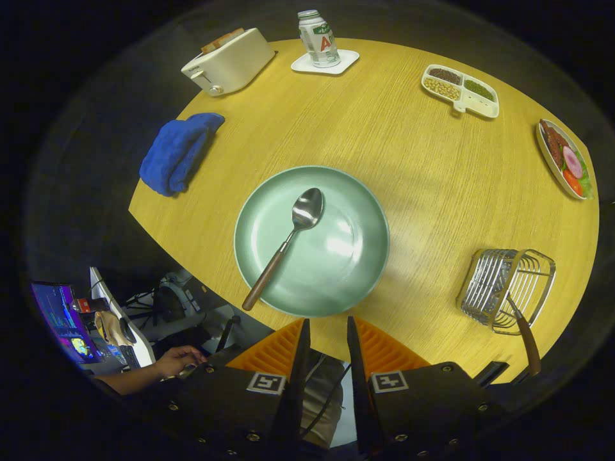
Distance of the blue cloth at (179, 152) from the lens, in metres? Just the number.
0.293
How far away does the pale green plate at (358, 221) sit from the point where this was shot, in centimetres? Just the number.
25.7
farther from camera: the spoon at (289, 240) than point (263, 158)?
No
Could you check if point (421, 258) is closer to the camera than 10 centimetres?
No
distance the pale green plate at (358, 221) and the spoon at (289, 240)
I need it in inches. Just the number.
3.7
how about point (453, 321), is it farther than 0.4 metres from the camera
No
